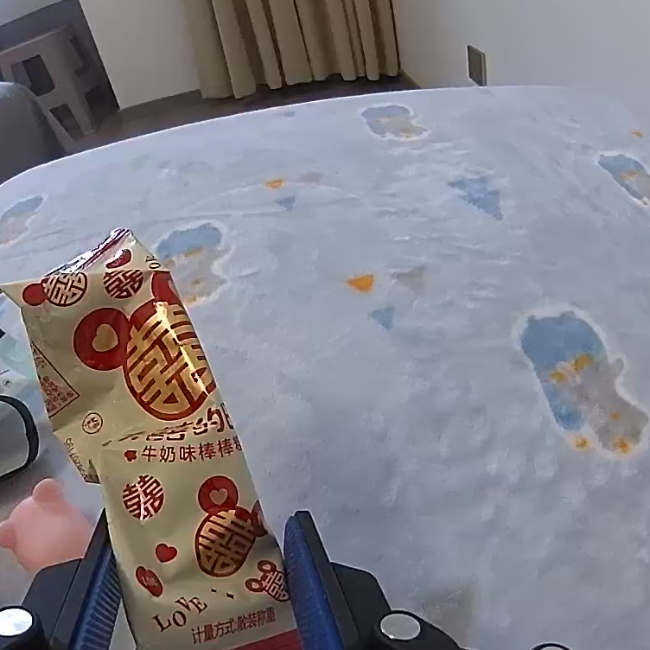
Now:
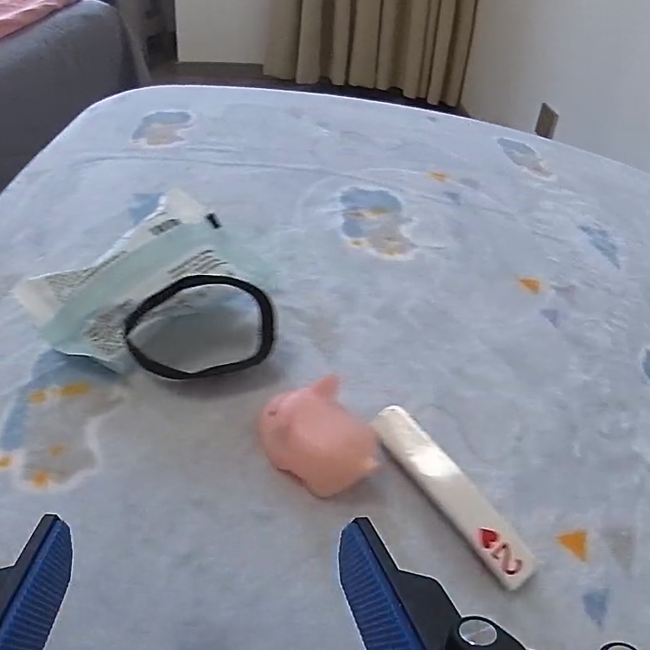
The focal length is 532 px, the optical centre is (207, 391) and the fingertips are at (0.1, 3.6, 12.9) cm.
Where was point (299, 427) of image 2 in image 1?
[20, 537]
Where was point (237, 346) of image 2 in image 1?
[18, 452]
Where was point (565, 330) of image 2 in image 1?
[400, 330]
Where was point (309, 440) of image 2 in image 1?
[28, 549]
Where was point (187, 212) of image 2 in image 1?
out of view
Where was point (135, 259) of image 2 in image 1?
out of view
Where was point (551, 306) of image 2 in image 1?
[386, 303]
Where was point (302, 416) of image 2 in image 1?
[21, 526]
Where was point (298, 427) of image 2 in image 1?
[19, 538]
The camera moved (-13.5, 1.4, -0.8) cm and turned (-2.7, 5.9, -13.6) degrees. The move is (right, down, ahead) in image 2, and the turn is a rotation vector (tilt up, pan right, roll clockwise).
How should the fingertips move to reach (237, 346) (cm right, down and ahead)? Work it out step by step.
Same point in image 1: (18, 452)
Lens distortion: small
With the camera's turn undone = (18, 452) rotated by (2.7, -5.9, 13.6) degrees = (-52, 374)
Shift in x = -52 - 237 = -289 px
Pixels from centre = -52 - 207 = -259 px
Depth = (focal length · move right - pixels from centre · move ahead) / shift = (532 · (-13.5) - (-259) · (-0.8)) / (-289) = (-7182 - 207.2) / (-289) = -7389.2 / (-289) = 25.6 cm
Right of the camera = (x - centre x) · depth / focal length = (237 - 207) · 25.6 / 532 = 1.4 cm
Down from the camera = (y - centre y) · depth / focal length = (346 - 391) · 25.6 / 532 = -2.2 cm
From the fingertips = (right, down, depth) - fingertips = (1.4, -2.2, 25.6) - (0.1, 3.6, 12.9) = (1.3, -5.8, 12.7) cm
Between the fingers? no
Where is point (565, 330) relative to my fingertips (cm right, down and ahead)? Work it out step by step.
Same point in image 1: (400, 330)
Lens distortion: too large to triangulate
Estimated depth ≈ 25.6 cm
Right of the camera ≈ 20.8 cm
Down from the camera ≈ -3.5 cm
From the fingertips = (right, down, depth) - fingertips = (20.8, -3.5, 25.6) - (0.1, 3.6, 12.9) = (20.7, -7.1, 12.7) cm
Between the fingers? no
